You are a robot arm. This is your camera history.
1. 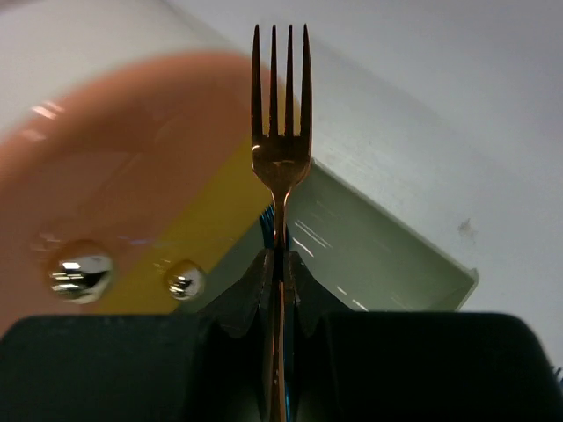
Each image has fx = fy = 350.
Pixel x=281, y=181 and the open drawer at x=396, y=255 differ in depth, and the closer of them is pixel x=281, y=181.
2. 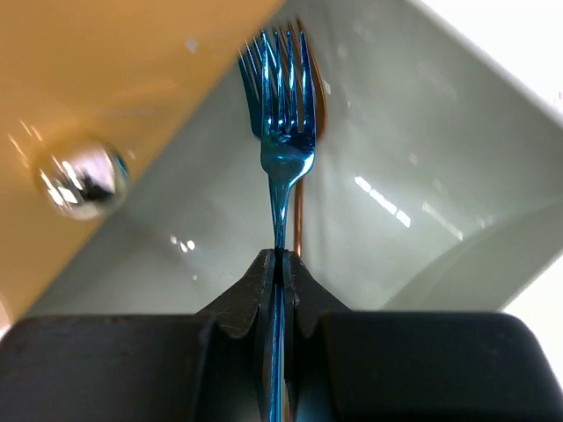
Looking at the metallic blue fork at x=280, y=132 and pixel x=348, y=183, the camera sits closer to the metallic blue fork at x=280, y=132.
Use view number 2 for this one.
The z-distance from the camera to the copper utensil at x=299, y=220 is 0.215 meters.
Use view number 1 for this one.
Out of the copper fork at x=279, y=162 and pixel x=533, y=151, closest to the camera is the copper fork at x=279, y=162.
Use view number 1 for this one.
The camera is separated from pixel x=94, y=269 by 0.127 meters.
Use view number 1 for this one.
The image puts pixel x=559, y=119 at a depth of 0.288 meters.
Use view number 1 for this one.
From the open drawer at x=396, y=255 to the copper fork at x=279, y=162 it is 0.190 meters.
